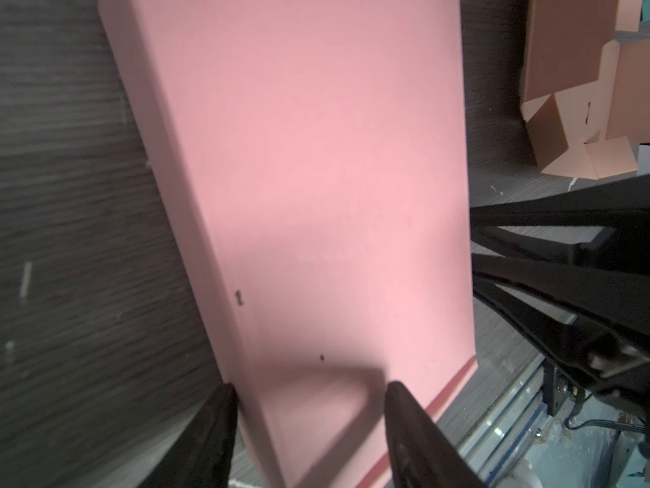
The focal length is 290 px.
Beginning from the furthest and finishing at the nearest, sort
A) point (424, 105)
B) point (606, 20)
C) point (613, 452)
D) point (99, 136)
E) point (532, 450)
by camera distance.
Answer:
point (613, 452)
point (532, 450)
point (606, 20)
point (424, 105)
point (99, 136)

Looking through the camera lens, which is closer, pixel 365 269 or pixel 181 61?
pixel 181 61

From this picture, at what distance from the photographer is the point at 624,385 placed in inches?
4.96

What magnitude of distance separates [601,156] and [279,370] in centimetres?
39.1

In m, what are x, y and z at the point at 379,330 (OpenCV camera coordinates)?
(0.017, 0.026, 0.095)

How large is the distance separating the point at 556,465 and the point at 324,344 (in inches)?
19.21

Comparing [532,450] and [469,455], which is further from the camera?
[532,450]

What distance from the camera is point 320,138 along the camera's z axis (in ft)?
0.24

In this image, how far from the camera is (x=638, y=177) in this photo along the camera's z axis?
12.0 cm

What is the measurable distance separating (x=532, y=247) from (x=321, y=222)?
0.443 ft

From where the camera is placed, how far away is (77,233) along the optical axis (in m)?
0.08

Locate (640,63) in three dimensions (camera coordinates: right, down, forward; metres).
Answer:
(0.322, -0.173, 0.307)

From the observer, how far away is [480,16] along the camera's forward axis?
0.17 m

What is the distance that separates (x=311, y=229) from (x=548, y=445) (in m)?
0.45

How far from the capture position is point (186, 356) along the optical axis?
9.9 centimetres

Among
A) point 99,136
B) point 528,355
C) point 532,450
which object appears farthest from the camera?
point 532,450

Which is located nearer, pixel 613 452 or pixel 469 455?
pixel 469 455

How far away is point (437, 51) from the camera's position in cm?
9.7

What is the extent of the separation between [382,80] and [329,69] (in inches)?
0.76

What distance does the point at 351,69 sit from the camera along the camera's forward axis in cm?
7.7

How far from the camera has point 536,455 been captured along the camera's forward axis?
0.34 meters

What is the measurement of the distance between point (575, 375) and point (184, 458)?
0.17 m

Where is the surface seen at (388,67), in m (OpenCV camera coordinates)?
(0.019, -0.049, 0.085)
